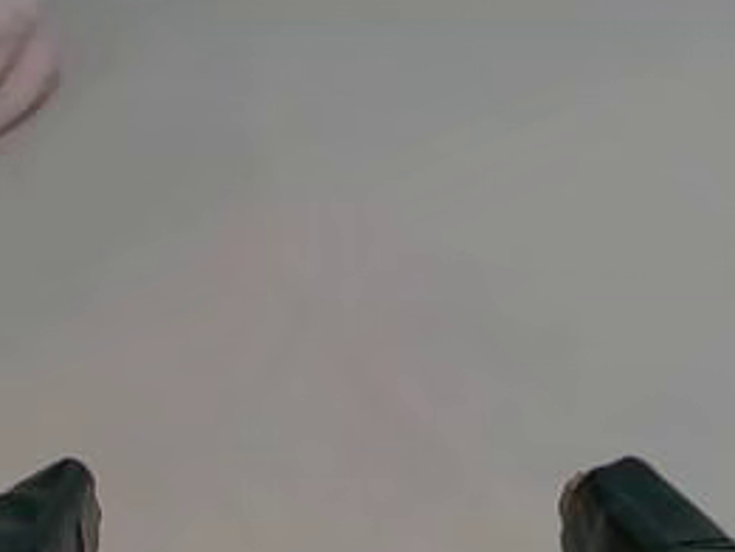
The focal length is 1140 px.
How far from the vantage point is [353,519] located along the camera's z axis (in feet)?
1.572

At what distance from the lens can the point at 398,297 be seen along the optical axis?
59.5 centimetres

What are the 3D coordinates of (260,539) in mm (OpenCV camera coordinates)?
(-46, 111, 478)

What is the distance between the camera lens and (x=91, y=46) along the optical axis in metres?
0.912

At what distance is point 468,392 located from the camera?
20.92 inches

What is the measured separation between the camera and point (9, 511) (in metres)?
0.087

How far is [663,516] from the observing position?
93 millimetres

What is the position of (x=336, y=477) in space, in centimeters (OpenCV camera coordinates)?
(-1.4, 8.8, 50.0)

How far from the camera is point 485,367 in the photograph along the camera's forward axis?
0.543m

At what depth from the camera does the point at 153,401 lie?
55.9 centimetres

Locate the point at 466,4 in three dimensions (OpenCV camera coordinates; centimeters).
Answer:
(6.8, -19.5, 86.3)

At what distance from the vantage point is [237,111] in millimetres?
793
